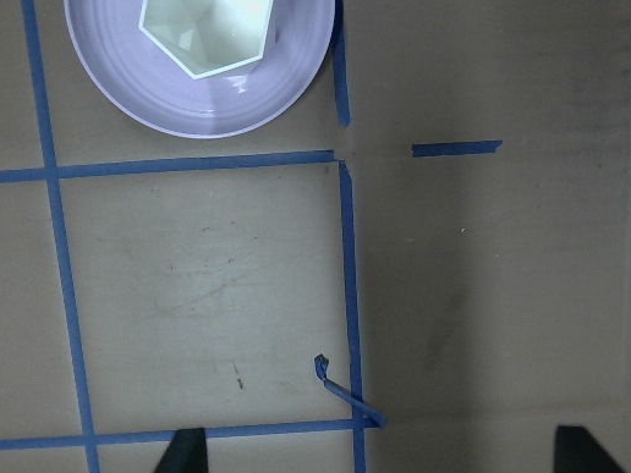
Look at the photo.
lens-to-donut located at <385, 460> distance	donut not found
cup position in the image	<208, 15>
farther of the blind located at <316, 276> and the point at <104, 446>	not in frame
pixel of the plate	<280, 93>
the point at <583, 412> distance from the point at <48, 386>	47.9 centimeters
